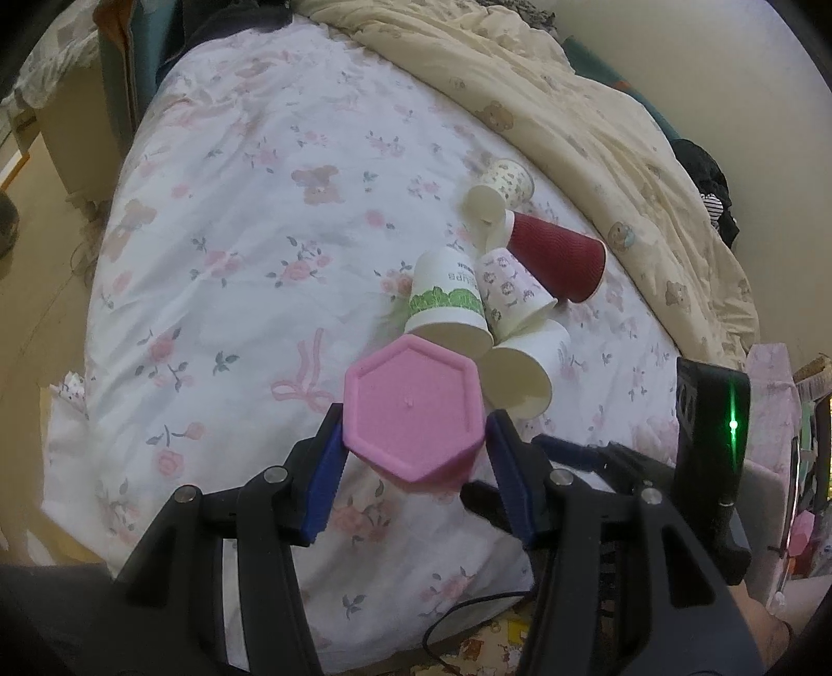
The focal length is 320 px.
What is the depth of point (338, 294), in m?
0.263
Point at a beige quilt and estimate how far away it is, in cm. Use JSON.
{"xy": [593, 139], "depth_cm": 51.9}
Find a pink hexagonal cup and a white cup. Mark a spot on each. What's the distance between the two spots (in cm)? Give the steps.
Pink hexagonal cup: at (414, 414), depth ≈ 10.2 cm
White cup: at (446, 306), depth ≈ 22.8 cm
Gap across the image ≈ 5.0 cm
Depth gap = 22.8 − 10.2 = 12.6 cm
Straight-line distance = √(gap across the image² + depth gap²) = √(5.0² + 12.6²) = 13.6 cm
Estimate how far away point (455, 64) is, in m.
0.419
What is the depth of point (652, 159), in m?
0.550
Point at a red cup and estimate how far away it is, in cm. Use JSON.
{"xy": [567, 261], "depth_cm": 31.6}
